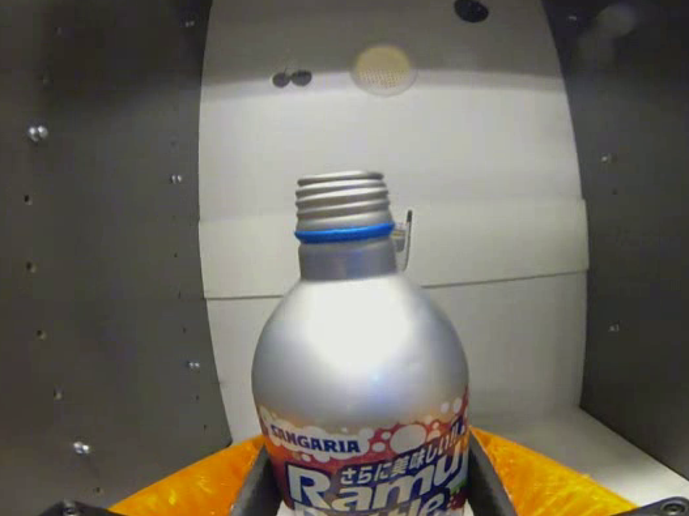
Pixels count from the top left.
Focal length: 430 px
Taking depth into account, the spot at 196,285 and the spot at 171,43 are 232mm apart.
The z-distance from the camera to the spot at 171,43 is 279mm.
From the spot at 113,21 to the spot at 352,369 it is 260mm.
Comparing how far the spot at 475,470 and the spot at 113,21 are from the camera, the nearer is the spot at 475,470.
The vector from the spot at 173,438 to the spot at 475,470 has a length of 226mm.
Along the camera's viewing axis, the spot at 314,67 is 353mm out.
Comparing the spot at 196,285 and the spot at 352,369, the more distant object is the spot at 196,285.
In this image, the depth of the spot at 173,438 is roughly 253mm.
